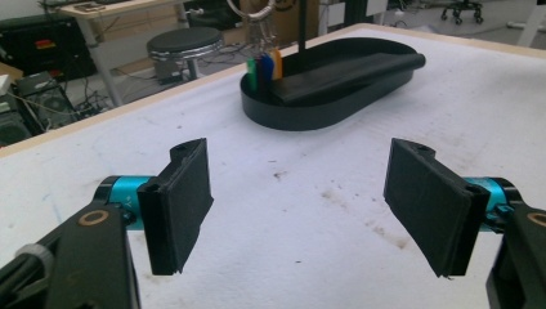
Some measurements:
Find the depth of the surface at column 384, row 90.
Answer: 369 mm
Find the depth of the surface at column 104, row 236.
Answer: 60 mm
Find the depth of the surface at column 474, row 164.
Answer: 260 mm
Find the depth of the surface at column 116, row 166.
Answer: 293 mm
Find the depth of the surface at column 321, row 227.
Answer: 215 mm
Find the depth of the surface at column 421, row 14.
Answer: 3157 mm
